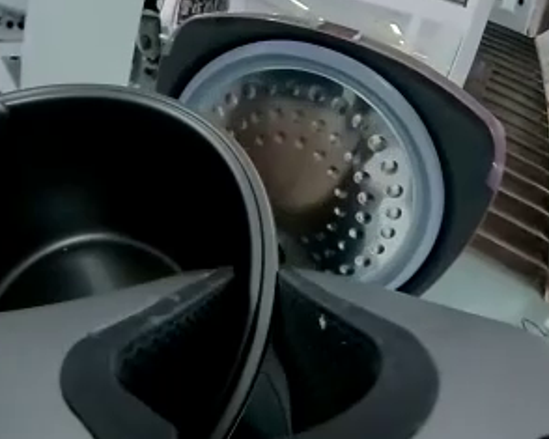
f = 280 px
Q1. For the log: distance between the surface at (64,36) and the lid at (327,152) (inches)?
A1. It's about 26.5 in.

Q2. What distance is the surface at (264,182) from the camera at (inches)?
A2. Maybe 8.8 in.

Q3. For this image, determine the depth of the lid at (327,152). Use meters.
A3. Looks like 0.188 m.

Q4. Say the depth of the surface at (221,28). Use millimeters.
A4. Somewhere near 155 mm.

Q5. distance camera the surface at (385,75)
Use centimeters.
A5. The surface at (385,75) sits about 13.7 cm away.

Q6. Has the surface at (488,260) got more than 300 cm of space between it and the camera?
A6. No.

